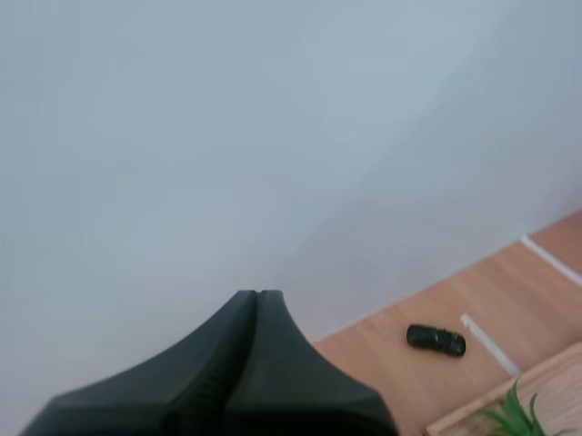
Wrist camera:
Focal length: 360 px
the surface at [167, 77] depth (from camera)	20.5 centimetres
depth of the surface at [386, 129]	29.7 centimetres
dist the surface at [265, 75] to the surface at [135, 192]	11.7 centimetres
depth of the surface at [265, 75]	22.8 centimetres
